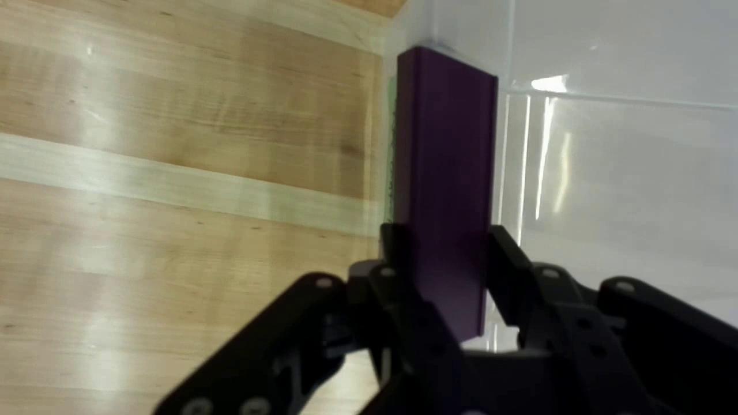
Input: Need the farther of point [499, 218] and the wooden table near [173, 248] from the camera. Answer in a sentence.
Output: Point [499, 218] is farther.
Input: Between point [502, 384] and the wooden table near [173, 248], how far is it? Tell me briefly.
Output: Roughly 10.2 inches in a straight line.
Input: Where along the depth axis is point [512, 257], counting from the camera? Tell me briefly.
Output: 5.6 inches or so.
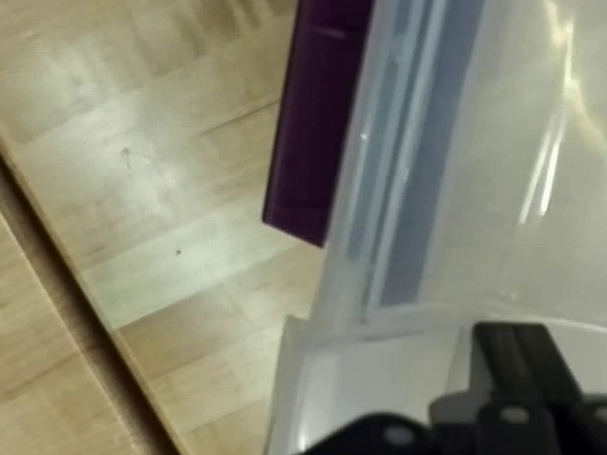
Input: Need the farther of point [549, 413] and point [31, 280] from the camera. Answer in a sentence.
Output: Point [31, 280] is farther.
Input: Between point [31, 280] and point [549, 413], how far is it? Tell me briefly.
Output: Roughly 9.8 inches in a straight line.
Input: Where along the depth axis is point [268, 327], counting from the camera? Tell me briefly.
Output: 12.9 inches or so.
